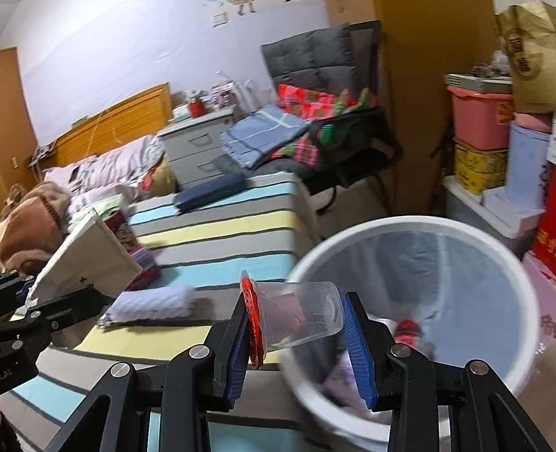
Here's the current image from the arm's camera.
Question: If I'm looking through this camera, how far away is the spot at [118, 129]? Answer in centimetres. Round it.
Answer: 147 centimetres.

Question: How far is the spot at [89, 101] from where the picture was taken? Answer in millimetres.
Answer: 1444 millimetres.

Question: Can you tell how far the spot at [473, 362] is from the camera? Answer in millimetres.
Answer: 61 millimetres.

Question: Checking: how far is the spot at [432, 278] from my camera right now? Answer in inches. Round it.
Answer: 12 inches.

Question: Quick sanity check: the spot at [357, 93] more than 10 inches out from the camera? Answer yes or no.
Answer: Yes.

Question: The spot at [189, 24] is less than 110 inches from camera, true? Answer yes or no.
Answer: Yes.

